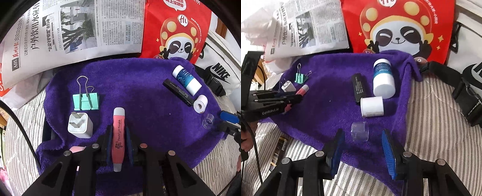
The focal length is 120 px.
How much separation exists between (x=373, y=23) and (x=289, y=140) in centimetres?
28.1

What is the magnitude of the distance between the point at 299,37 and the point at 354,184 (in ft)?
1.204

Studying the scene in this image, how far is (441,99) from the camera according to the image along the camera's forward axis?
0.568 feet

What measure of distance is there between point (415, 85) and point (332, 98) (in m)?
0.164

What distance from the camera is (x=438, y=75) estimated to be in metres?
0.197

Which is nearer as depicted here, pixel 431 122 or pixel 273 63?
pixel 431 122

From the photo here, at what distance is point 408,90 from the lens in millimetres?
159

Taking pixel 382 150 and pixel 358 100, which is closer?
pixel 382 150

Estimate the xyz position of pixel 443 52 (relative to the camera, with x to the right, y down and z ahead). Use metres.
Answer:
(0.170, -0.097, 0.182)

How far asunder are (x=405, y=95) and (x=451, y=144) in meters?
0.103

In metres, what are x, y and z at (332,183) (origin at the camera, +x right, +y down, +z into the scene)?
(-0.040, 0.114, 0.121)

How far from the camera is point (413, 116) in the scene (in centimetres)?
16.5

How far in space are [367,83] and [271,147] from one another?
0.246 m

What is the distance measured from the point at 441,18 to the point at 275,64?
19.96 inches

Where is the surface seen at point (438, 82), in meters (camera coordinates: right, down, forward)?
(0.158, -0.033, 0.199)

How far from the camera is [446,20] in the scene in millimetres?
131

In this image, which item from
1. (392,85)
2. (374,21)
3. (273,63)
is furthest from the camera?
(273,63)

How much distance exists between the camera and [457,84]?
157 millimetres

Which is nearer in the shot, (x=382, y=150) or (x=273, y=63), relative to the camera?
(x=382, y=150)

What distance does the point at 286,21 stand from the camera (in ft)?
0.797

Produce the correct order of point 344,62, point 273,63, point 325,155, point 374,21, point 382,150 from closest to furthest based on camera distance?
1. point 325,155
2. point 382,150
3. point 374,21
4. point 344,62
5. point 273,63

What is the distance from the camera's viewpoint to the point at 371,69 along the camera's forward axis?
24.4 cm

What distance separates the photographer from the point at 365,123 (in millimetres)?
145
